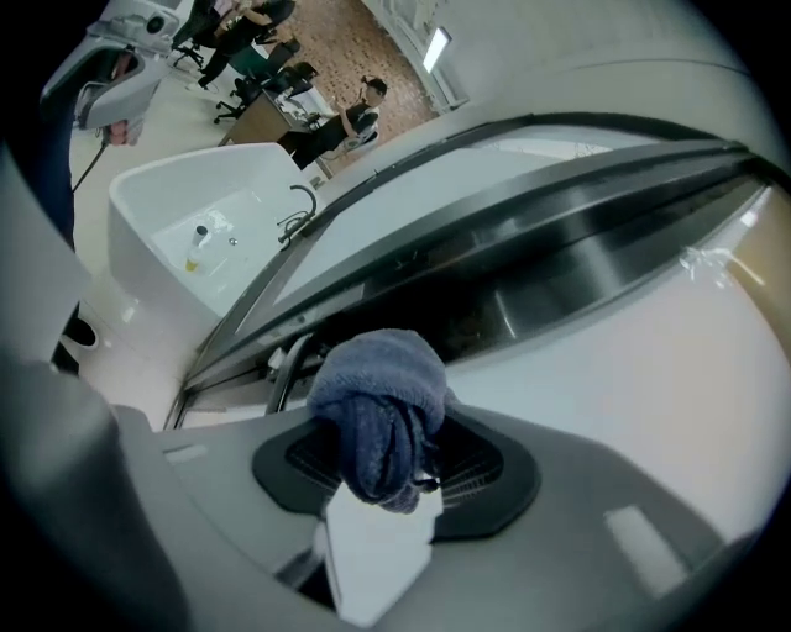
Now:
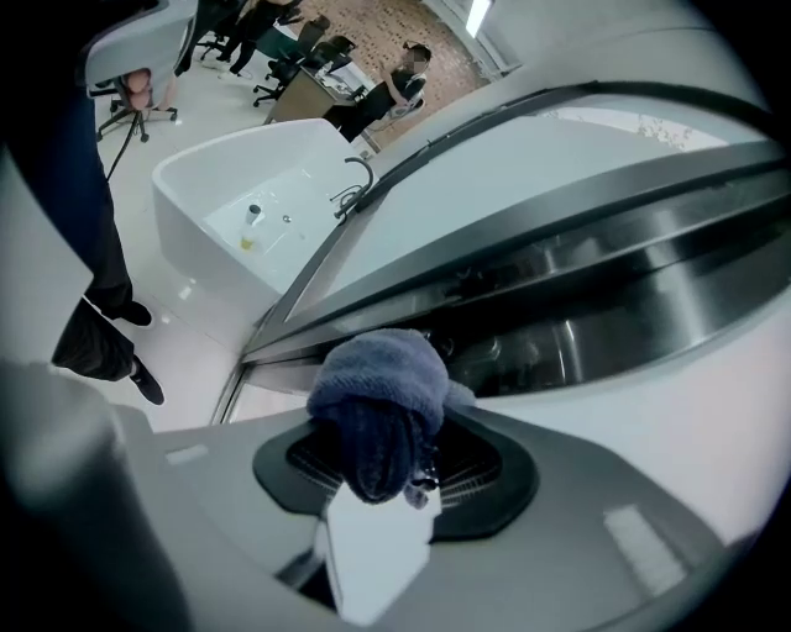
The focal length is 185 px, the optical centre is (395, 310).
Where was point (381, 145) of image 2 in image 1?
[333, 171]
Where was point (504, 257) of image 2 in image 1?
[379, 273]
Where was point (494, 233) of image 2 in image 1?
[374, 255]
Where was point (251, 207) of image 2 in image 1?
[198, 228]
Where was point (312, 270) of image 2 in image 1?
[256, 294]
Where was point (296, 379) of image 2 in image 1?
[232, 396]
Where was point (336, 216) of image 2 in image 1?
[280, 241]
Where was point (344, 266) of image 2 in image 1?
[284, 289]
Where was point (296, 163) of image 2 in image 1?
[246, 186]
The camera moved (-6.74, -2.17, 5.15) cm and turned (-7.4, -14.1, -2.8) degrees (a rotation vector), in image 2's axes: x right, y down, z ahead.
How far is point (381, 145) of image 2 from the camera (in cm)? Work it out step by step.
Match in image 1: (333, 171)
Lens distortion: too large to triangulate
Estimated depth ≈ 255.5 cm
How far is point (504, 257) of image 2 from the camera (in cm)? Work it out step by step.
Match in image 1: (379, 273)
Lens distortion: too large to triangulate
Estimated depth ≈ 15.8 cm
